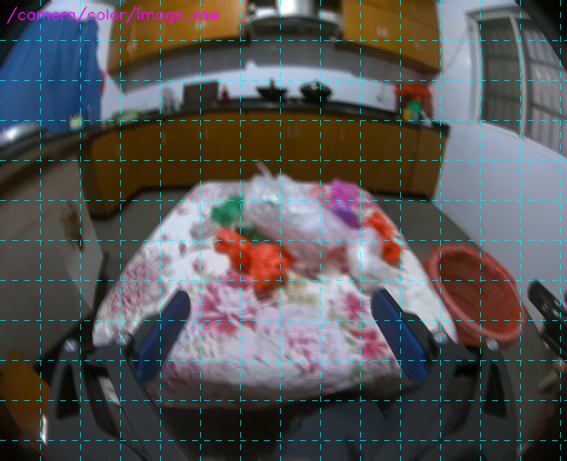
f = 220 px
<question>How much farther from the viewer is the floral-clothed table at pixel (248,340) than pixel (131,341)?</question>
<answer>About 17.3 cm.</answer>
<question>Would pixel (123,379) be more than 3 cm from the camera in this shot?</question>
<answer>Yes</answer>
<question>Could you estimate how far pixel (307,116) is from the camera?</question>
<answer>Around 156.5 cm.</answer>
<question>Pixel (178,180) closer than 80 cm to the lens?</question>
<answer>No</answer>
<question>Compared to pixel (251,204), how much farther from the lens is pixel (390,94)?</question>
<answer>Around 148.5 cm deeper.</answer>
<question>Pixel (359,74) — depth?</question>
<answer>That's 175.7 cm.</answer>
